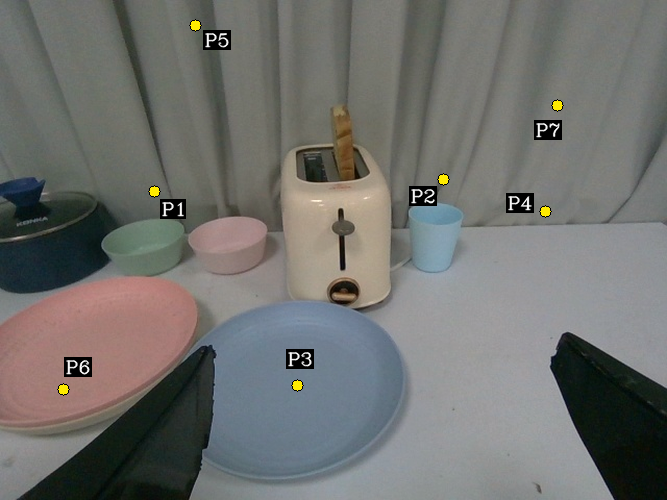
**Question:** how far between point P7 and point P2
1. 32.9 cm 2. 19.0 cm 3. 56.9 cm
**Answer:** 2

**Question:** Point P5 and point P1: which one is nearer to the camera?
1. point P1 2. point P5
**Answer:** 2

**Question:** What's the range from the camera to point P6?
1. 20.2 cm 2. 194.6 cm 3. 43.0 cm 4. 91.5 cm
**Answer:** 3

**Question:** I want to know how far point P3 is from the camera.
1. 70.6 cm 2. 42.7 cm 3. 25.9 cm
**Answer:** 2

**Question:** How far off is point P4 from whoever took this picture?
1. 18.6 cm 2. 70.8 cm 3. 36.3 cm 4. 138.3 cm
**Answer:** 2

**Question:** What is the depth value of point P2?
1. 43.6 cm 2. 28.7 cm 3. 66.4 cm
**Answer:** 3

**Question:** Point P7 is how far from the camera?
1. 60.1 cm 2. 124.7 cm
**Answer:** 1

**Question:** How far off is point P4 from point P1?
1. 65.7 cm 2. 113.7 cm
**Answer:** 1

